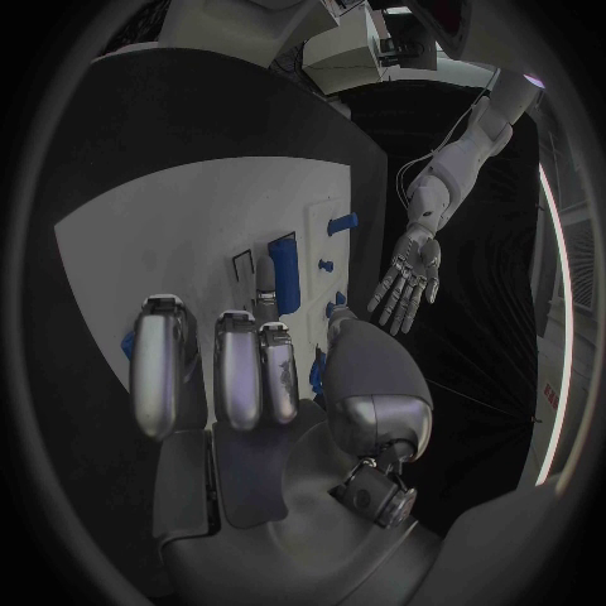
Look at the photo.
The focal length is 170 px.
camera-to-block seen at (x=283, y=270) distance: 7 inches
